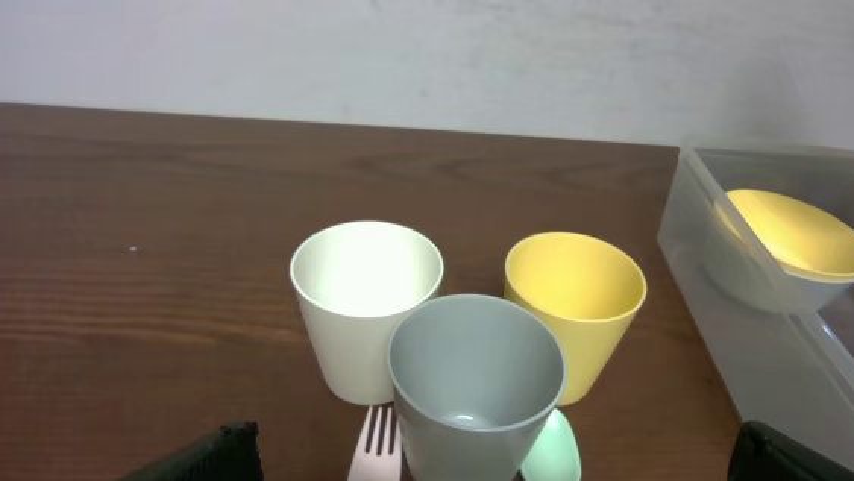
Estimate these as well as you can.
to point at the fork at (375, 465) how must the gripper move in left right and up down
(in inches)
2.3 inches left and 5.0 inches down.
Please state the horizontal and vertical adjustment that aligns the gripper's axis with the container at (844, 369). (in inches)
6.2 inches right and 2.4 inches down.
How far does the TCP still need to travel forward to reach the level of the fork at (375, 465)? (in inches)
Around 4.4 inches.
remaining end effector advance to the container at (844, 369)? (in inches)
Around 4.1 inches.
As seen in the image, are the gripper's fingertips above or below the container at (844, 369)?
Below.
